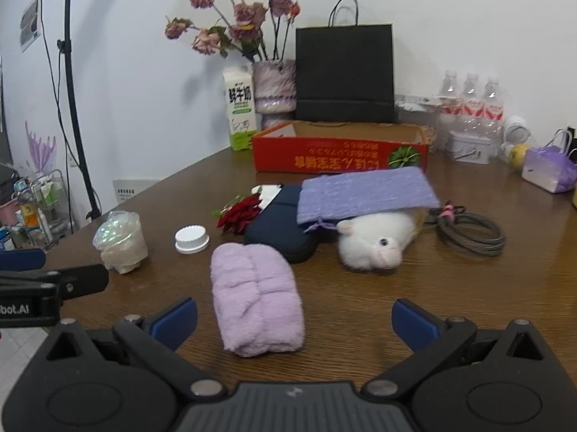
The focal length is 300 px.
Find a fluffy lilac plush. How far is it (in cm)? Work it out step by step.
Pixel: (258, 303)
Endpoints: (214, 303), (296, 292)
Size in the image = sqrt((296 - 214)**2 + (303 - 292)**2) = 83 px
Real size ~ 5.5 cm
Distance from the camera = focal length * real size / size in the image = 300 * 5.5 / 83 = 19.9 cm
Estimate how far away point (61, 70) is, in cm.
102.3
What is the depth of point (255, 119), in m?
0.763
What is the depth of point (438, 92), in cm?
68.7
